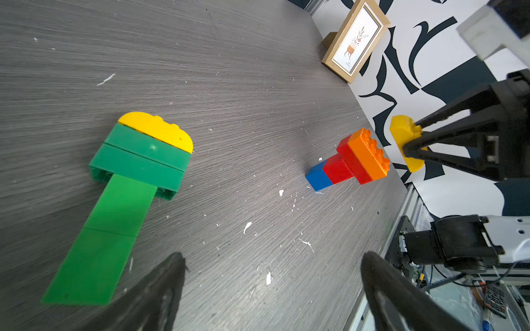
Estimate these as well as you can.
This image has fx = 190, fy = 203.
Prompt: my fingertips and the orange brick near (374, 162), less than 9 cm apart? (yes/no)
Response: No

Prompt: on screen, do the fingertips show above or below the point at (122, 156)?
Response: Below

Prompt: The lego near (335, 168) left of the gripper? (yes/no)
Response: No

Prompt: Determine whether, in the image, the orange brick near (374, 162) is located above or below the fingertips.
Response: Above

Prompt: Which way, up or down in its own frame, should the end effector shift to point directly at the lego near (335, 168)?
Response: Down

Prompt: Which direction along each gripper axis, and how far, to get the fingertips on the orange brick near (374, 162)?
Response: Right: 13.9 cm, then down: 2.7 cm, then forward: 15.5 cm

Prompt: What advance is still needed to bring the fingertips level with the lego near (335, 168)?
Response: 18.3 cm

